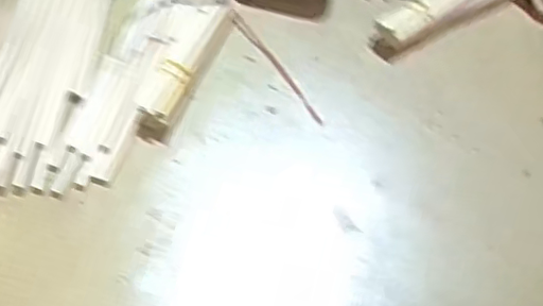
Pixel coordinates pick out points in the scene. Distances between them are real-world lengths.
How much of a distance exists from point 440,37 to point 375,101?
64mm

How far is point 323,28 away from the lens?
0.425m

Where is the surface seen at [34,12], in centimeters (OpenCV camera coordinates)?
(-14.6, -8.6, 39.4)

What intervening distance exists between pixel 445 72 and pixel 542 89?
0.206ft

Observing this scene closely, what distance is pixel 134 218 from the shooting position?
34.8cm

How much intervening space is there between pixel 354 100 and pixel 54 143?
18.0 cm

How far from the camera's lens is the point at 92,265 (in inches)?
13.07

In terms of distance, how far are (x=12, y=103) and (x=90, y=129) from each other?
0.155ft

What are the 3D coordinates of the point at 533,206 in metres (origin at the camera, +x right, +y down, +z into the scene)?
(0.147, 0.031, 0.373)

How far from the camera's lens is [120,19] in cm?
40.3

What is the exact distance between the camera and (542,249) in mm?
362

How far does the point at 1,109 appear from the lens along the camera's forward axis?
1.183 feet

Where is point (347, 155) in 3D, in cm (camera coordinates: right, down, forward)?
(4.4, 0.2, 38.1)

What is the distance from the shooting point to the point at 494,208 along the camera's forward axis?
37.1 centimetres

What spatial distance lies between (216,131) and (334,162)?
0.234 ft

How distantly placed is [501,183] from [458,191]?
0.086ft

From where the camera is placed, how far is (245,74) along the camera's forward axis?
39.9 cm

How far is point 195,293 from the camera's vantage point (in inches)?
13.01
